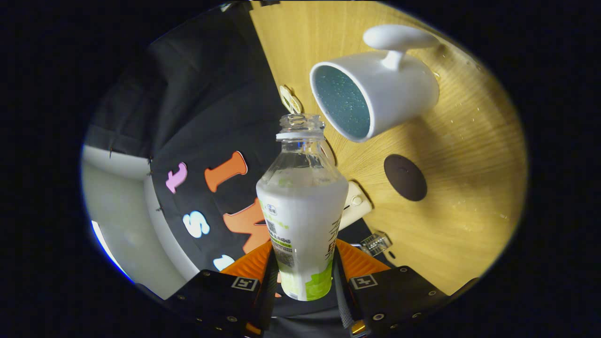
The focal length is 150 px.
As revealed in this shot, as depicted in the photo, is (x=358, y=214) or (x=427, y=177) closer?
(x=427, y=177)

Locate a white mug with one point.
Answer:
(389, 89)

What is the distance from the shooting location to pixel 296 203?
77mm

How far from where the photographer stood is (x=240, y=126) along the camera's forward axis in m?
0.823

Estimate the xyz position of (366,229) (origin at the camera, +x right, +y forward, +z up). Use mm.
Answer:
(314, 690, -315)

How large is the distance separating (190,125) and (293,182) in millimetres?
1278

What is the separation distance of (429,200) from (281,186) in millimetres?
235

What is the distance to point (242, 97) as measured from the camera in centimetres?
84.8

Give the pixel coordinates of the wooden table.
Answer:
[469,188]

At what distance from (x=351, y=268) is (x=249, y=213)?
0.742 m

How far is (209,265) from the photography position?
77.0 cm

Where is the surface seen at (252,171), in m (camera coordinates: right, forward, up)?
(-0.272, 0.774, 0.020)

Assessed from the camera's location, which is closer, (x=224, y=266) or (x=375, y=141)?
(x=375, y=141)

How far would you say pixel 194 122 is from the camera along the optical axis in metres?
0.892

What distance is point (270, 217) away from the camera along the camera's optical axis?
88 mm

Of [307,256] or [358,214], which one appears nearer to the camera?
[307,256]

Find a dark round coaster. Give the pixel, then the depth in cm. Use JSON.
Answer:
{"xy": [405, 177], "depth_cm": 21.5}

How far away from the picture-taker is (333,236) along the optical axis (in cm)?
9.8

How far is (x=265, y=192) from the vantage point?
0.082m

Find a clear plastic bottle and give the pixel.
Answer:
(303,211)

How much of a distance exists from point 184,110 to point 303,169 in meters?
1.282
